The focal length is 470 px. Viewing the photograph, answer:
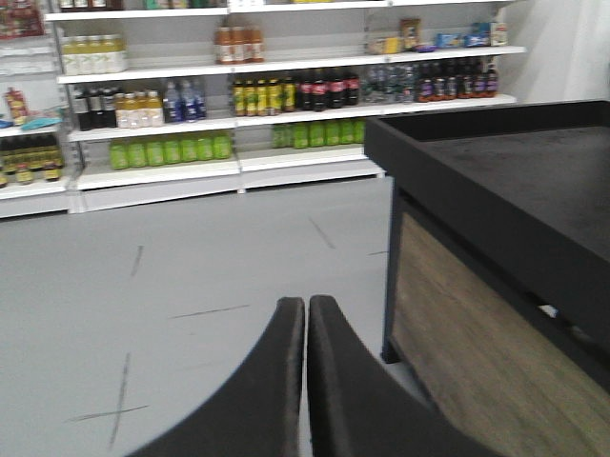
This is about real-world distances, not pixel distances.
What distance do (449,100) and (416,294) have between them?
2147mm

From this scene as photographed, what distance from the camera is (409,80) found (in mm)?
2951

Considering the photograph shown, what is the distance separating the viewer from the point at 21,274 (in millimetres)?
2037

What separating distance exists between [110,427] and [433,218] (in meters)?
1.00

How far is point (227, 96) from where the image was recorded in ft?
9.82

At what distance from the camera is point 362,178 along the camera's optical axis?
3.01m

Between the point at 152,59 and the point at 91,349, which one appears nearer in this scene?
the point at 91,349

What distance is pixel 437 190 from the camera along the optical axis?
89.2cm

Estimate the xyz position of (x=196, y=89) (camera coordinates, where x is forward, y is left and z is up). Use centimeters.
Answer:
(281.9, 62.6, 74.8)

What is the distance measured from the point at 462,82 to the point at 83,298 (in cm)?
247.6

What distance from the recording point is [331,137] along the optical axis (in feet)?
10.11

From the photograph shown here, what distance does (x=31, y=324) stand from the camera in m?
1.71

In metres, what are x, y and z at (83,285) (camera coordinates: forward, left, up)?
(1.939, 0.890, -0.290)

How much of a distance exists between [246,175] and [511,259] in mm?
2210

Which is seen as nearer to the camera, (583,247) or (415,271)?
(583,247)

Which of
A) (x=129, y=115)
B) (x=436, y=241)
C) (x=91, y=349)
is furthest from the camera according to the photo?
(x=129, y=115)

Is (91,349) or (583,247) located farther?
(91,349)

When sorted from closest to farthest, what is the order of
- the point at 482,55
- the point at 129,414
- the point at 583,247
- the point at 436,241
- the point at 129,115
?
the point at 583,247, the point at 436,241, the point at 129,414, the point at 129,115, the point at 482,55

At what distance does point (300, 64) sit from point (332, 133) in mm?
520

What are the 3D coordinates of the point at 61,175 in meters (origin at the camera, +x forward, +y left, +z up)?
(2.723, 1.375, 0.221)

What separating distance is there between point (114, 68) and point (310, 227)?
4.422ft

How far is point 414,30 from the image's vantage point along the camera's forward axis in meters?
2.97

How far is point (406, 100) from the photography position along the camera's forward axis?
3.01 m
